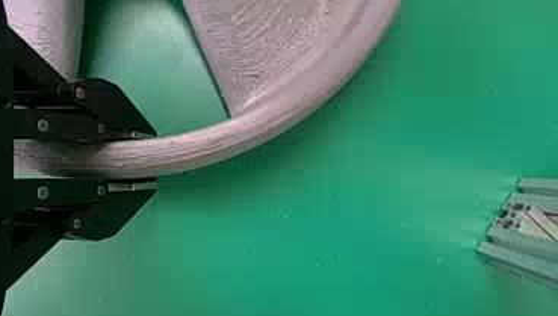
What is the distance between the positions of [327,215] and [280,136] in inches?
2.12

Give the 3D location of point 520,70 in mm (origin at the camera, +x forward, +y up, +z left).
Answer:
(219, 61, -167)

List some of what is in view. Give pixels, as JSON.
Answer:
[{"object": "gray wheel", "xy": [266, 123]}]

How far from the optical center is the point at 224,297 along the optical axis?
17.9cm

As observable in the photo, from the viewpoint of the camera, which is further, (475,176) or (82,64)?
(475,176)

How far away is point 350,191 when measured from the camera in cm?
19.4

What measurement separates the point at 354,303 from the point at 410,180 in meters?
0.083

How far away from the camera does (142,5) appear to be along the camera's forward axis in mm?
170

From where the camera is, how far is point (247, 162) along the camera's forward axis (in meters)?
0.181

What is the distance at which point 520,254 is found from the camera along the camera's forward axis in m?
0.184

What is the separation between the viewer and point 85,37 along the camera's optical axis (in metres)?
0.167

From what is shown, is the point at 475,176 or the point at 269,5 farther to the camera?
the point at 475,176

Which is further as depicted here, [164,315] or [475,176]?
[475,176]

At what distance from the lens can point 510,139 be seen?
217 mm

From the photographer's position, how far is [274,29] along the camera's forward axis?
163 millimetres

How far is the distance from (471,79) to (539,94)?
58 mm

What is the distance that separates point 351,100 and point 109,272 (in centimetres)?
16.2

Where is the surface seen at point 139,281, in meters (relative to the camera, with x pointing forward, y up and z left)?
(0.170, -0.065, 0.072)
